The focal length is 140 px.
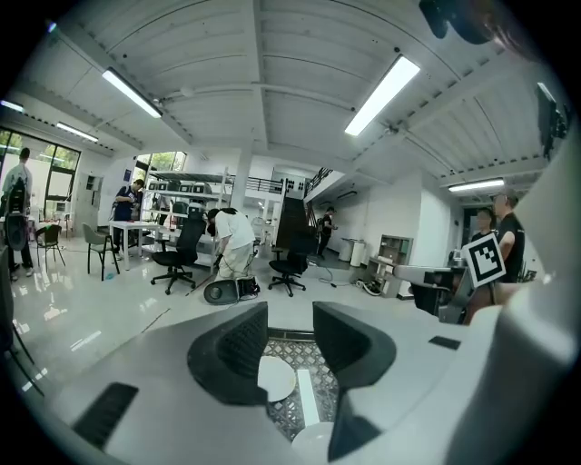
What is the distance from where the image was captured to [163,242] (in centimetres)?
164.1

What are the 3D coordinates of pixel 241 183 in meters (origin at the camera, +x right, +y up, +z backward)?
(-1.013, 1.098, -2.764)

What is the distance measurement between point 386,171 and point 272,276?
3.659 m

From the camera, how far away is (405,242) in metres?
2.437

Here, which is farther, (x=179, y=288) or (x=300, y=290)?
(x=300, y=290)

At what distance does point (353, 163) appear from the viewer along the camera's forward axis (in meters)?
2.879

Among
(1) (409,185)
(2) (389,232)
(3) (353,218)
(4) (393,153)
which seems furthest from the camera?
(3) (353,218)

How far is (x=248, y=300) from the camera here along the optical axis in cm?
179.4

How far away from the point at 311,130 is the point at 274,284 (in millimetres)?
2861

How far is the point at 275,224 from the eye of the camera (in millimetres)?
4873

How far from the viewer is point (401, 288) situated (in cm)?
239.7

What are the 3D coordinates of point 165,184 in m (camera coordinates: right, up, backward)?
(-2.638, 1.076, -2.255)

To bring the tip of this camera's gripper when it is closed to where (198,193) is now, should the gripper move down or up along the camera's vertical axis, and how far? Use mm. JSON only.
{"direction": "up", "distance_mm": 831}

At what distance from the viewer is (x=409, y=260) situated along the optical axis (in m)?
2.359

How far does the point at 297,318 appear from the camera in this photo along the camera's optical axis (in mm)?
1587

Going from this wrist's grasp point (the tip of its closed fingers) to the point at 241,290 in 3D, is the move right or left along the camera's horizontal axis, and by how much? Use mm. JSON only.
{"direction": "left", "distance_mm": 691}

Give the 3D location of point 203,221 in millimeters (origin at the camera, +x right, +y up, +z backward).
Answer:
(-1344, 219, -1960)

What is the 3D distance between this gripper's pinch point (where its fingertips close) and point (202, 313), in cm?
174.2

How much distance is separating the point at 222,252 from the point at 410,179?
409.3 cm

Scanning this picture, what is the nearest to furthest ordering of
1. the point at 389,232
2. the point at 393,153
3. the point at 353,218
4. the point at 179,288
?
the point at 179,288 → the point at 393,153 → the point at 389,232 → the point at 353,218

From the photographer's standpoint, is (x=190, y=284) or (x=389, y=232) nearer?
(x=190, y=284)

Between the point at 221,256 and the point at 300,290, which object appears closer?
the point at 221,256

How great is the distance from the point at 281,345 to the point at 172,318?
54.91 inches

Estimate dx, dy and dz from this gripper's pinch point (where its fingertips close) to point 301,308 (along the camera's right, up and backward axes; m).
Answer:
(0.173, -0.997, -1.717)

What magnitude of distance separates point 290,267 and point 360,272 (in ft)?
7.094

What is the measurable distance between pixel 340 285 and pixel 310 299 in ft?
3.792

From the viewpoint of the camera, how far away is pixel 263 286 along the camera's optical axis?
2.307 m
